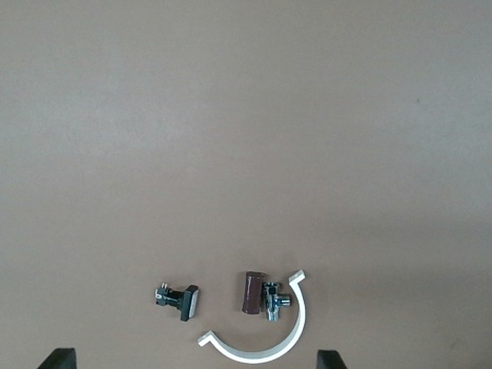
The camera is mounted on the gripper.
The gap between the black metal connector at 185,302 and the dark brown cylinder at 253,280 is 0.07 m.
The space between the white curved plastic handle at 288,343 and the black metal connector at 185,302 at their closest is 0.04 m.
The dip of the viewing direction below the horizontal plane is 87 deg.
